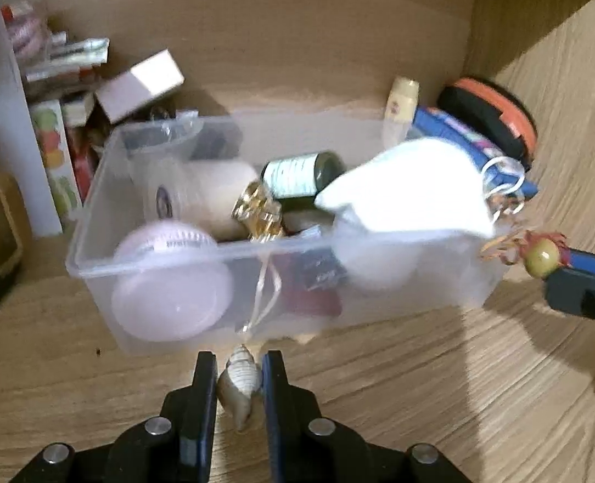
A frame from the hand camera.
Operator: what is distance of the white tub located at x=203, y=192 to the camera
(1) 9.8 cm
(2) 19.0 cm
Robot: 2
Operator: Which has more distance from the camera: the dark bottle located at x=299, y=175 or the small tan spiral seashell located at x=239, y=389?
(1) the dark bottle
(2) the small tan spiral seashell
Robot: 1
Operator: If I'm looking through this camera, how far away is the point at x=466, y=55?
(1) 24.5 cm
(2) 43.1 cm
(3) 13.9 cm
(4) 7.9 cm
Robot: 2
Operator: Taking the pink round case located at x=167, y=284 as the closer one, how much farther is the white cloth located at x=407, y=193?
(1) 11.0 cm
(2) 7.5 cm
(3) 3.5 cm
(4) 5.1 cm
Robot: 4
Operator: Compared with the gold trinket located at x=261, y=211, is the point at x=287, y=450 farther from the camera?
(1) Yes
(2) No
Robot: 2
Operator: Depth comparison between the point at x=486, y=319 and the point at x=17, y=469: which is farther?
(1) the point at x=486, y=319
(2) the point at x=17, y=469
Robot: 1
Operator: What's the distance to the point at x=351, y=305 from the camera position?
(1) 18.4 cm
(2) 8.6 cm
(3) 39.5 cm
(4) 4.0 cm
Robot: 1
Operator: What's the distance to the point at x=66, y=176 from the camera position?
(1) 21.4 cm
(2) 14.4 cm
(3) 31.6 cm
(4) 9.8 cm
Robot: 1
